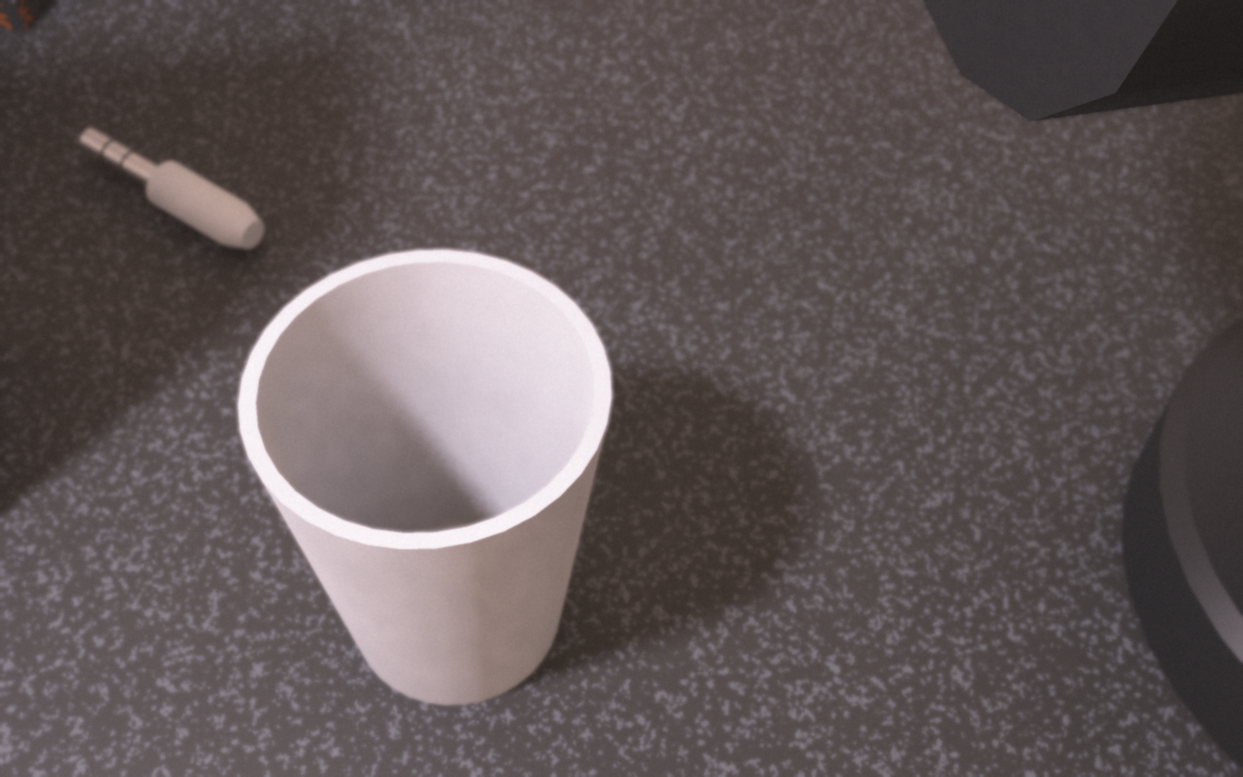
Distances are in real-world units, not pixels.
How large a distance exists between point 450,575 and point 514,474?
0.07 metres

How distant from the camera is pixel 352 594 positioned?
26.3cm

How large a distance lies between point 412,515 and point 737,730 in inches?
3.42

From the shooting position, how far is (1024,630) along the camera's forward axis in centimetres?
32.3

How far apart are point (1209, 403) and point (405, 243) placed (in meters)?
0.21

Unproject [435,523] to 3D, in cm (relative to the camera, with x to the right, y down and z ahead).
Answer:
(-4.3, 3.1, 33.0)

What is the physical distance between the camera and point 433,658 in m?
0.28

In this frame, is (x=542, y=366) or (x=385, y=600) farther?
(x=542, y=366)

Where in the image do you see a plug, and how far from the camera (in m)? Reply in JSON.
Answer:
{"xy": [183, 193], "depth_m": 0.381}

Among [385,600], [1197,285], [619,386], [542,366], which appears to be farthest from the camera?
[1197,285]

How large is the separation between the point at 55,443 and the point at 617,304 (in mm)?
144

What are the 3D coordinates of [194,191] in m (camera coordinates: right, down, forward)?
(-0.114, -0.052, 0.380)

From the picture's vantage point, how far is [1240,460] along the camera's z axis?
0.31 m

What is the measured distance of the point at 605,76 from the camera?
0.43 meters

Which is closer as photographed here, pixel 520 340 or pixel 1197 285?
pixel 520 340

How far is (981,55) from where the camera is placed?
0.681 feet

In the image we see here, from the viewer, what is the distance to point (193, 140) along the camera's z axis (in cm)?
40.9

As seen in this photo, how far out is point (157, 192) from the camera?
0.38 metres
